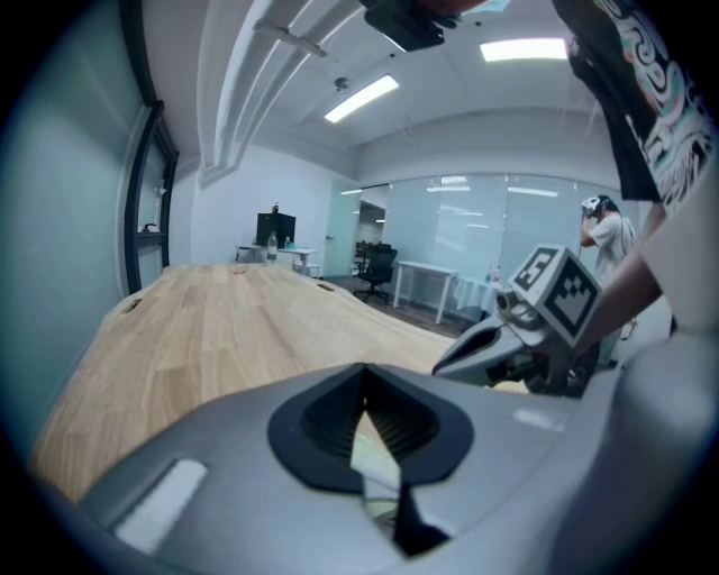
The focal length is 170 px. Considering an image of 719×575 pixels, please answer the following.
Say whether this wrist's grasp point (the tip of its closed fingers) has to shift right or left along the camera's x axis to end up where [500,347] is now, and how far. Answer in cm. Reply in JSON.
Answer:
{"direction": "right", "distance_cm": 12.8}

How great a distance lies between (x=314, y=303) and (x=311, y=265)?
3.056 meters

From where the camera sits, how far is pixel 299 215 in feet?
10.488

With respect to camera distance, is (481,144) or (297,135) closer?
(481,144)

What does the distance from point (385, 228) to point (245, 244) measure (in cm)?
285.2

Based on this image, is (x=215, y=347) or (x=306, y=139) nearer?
(x=215, y=347)

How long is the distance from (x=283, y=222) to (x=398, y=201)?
2.415 m

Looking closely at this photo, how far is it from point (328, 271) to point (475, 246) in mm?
3114

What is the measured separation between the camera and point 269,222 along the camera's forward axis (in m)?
2.141

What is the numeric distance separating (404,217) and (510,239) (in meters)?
2.010

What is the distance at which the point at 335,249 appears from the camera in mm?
4042

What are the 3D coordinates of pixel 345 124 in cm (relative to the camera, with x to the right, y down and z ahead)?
(-36.7, -336.2, 283.8)

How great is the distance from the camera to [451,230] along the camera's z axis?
2742mm

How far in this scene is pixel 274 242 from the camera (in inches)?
42.72

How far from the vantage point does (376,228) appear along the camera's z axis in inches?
175.13

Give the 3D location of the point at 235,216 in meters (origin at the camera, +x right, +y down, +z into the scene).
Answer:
(-2.141, -1.104, 2.366)

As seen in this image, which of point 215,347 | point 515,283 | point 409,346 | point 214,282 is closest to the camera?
point 515,283

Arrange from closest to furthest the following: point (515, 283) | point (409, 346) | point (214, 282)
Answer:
point (515, 283) < point (409, 346) < point (214, 282)

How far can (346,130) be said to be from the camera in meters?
3.101

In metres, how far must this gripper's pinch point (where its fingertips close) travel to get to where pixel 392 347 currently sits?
0.245

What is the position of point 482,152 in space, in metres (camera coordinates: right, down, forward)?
(2.041, -2.213, 2.113)

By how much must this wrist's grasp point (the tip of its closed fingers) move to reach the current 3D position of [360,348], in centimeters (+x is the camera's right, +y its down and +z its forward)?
(-1.3, 7.8, 20.8)

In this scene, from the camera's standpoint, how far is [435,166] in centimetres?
274.9

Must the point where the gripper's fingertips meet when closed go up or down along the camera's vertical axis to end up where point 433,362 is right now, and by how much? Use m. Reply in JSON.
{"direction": "down", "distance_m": 0.100}

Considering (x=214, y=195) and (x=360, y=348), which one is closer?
(x=360, y=348)

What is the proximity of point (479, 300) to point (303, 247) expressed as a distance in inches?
127.52

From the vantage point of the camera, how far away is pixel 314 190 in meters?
3.301
